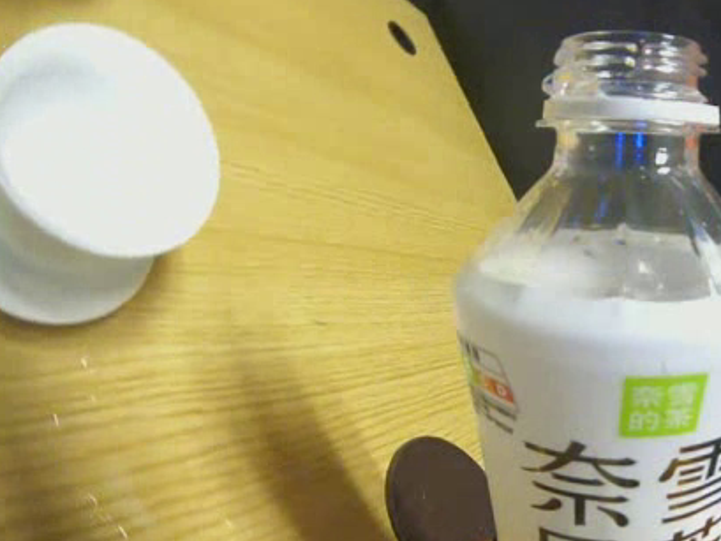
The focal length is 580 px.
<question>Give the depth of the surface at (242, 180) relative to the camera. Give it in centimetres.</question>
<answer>28.2 cm</answer>
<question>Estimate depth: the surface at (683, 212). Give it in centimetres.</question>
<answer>7.4 cm</answer>
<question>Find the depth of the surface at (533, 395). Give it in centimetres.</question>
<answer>7.8 cm</answer>
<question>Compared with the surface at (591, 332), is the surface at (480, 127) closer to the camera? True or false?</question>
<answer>false</answer>
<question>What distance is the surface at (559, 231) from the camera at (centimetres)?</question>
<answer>8.0 cm</answer>
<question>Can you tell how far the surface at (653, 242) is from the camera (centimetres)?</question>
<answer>7.2 cm</answer>
